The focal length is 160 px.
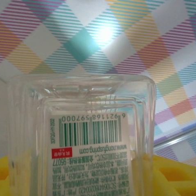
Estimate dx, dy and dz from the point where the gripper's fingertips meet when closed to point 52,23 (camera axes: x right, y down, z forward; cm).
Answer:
(-12.3, -25.3, 36.1)

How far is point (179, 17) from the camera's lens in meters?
0.501

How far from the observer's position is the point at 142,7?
465mm

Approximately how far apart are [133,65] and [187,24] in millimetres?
198

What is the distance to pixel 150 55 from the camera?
0.572m

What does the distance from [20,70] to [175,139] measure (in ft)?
2.805

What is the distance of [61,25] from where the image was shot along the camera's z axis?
461 mm

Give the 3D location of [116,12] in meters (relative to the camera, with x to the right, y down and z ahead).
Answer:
(0.051, -0.246, 0.463)

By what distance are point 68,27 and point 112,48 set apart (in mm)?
156

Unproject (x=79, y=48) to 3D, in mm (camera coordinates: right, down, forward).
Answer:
(-59, -160, 518)

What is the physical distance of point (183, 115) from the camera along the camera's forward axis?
2.697 feet

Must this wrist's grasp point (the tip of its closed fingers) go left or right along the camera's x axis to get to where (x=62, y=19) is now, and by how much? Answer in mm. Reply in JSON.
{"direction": "left", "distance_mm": 95}

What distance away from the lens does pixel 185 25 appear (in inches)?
20.50

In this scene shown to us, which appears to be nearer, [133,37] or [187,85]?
[133,37]

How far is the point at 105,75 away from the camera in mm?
601

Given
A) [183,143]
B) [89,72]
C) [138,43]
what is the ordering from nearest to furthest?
1. [138,43]
2. [89,72]
3. [183,143]

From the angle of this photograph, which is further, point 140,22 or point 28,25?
point 140,22

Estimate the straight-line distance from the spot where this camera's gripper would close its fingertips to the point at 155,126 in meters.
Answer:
0.829

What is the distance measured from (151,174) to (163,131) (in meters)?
0.900

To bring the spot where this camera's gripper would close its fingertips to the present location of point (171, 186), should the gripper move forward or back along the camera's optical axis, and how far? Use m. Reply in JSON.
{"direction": "back", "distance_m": 0.034}

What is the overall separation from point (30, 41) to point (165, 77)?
0.508 m

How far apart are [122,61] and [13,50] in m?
0.365

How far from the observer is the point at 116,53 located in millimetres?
549

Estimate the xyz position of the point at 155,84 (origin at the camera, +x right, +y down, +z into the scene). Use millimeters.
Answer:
(229, -55, 663)

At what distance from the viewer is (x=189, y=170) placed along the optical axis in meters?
0.071

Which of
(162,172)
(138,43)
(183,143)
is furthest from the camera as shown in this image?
(183,143)

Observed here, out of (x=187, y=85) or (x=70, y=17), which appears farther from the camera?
(x=187, y=85)
